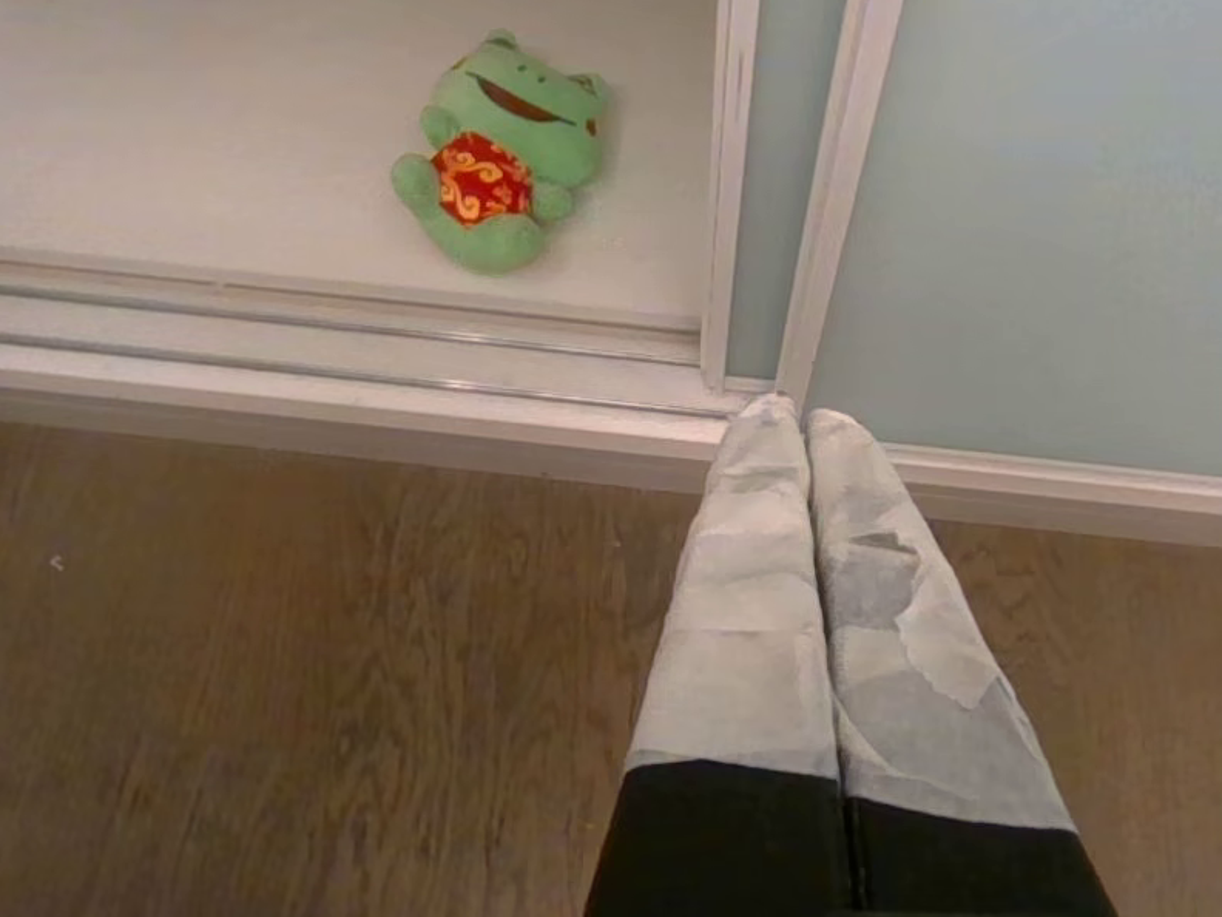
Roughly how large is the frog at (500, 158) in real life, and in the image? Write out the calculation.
True span: about 16.1 cm
Edges: (449, 257), (549, 65)
Span in the image = sqrt((549 - 449)^2 + (257 - 65)^2) = 216 px
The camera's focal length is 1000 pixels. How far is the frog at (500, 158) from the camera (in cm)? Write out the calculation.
Depth = focal length * true span / span in the image = 1000 * 16.1 / 216 = 74.5 cm
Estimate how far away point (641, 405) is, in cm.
71.5
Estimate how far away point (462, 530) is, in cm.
74.1
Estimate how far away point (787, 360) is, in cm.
61.1
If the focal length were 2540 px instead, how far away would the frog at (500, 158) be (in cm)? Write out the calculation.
Depth = focal length * true span / span in the image = 2540 * 16.1 / 216 = 189.3 cm
